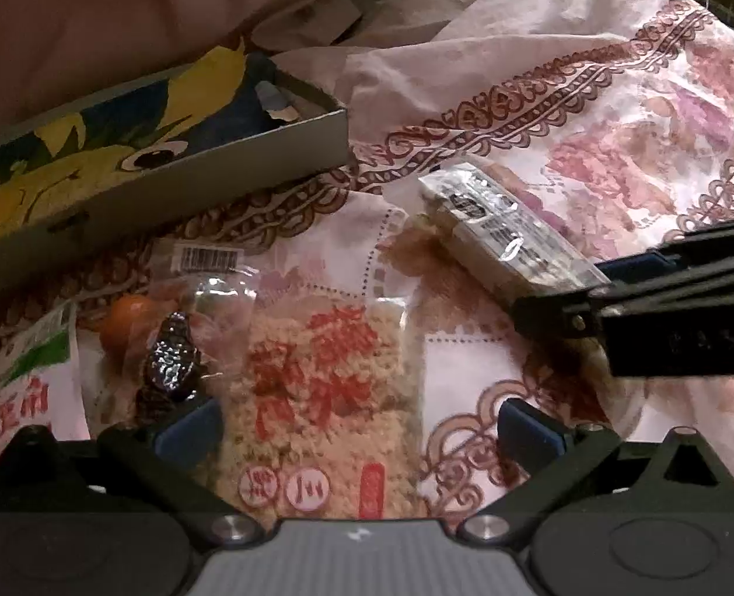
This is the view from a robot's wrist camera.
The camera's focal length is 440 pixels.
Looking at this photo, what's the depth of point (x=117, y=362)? About 0.168 metres.
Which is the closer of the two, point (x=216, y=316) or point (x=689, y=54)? Point (x=216, y=316).
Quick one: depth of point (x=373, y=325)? About 0.167 metres.
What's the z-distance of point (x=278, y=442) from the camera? About 0.144 metres.
